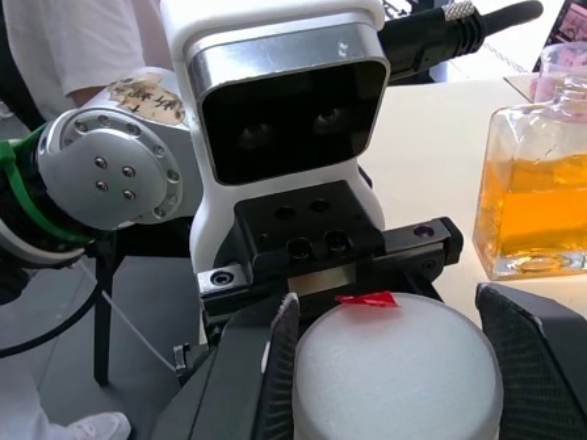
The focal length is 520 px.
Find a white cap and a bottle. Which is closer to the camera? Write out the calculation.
White cap: at (399, 390), depth ≈ 8.6 cm
Bottle: at (564, 156), depth ≈ 35.1 cm
Compare the depths: 8.6 < 35.1
Closer to the camera: white cap
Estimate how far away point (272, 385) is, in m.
0.07
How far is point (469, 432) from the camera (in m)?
0.08
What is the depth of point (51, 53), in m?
0.77
